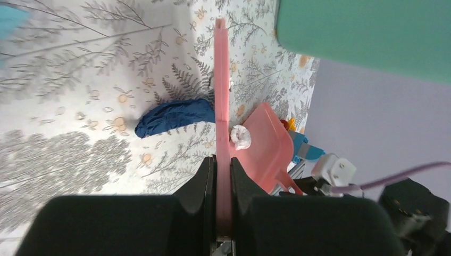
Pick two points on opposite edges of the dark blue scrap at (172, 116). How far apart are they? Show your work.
Physical size ≈ 3.2 cm
Edges: (170, 102), (175, 128)
Apparent size = sqrt((175 - 170)^2 + (128 - 102)^2) = 26 px
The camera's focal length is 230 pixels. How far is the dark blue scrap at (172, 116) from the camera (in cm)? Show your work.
Depth = focal length * physical size / apparent size = 230 * 3.2 / 26 = 28.3 cm
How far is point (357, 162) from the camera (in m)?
0.71
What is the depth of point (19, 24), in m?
0.15
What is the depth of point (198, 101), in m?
0.29
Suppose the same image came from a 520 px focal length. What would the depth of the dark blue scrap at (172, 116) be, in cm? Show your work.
Depth = focal length * physical size / apparent size = 520 * 3.2 / 26 = 64.0 cm
